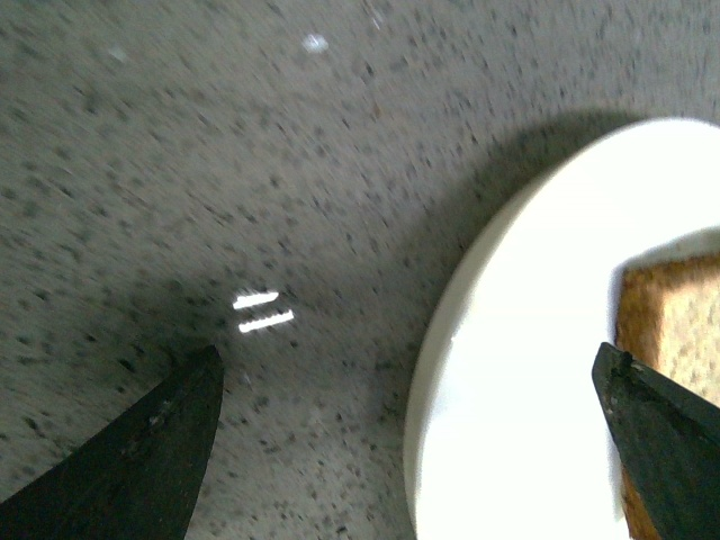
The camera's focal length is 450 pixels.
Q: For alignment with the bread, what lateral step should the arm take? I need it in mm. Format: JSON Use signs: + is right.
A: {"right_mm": 90}
